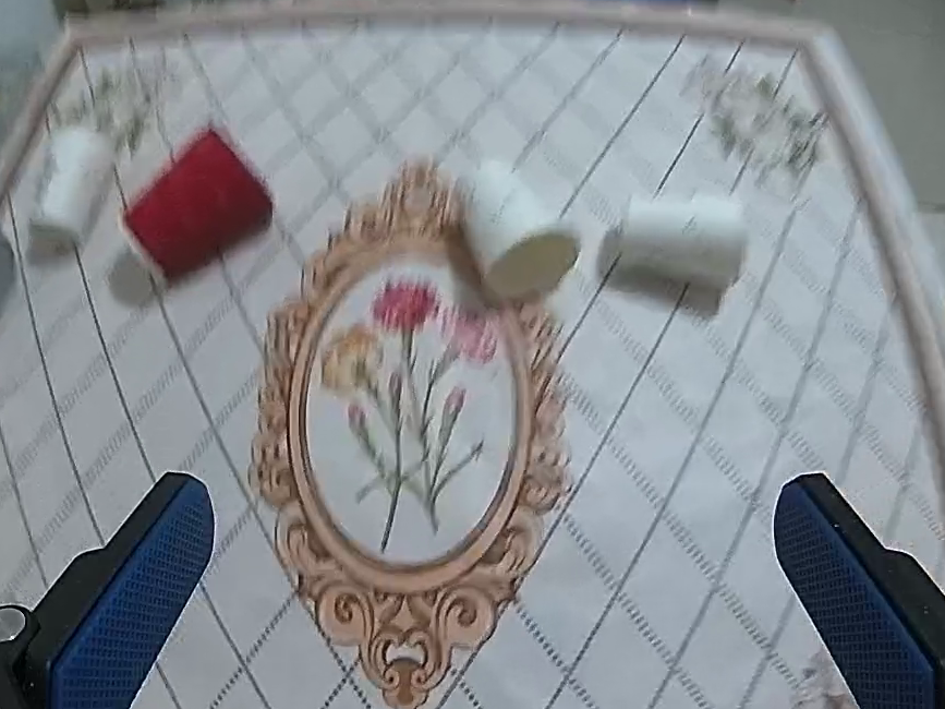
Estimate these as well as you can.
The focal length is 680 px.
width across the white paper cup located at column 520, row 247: 6.2cm
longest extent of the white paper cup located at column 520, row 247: 9.4cm
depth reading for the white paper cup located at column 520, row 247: 45.0cm
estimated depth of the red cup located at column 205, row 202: 46.0cm
